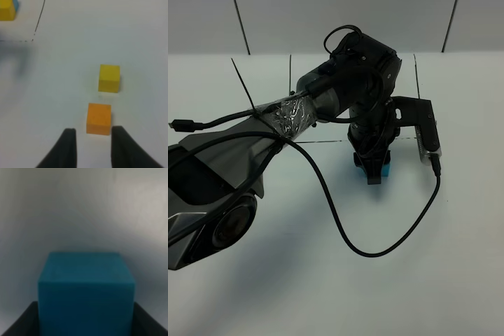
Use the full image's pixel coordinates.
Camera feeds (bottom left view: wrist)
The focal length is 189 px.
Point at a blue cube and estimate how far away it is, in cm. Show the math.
Pixel: (86, 290)
Opposite edges: (38, 297), (133, 297)
Apparent size = 133 − 38 = 95 px
Physical size ≈ 4.2 cm
Distance = focal length × physical size / apparent size = 189 × 4.2 / 95 = 8.4 cm
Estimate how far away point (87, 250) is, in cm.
10.8
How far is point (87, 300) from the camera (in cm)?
8.3
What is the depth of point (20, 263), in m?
0.11
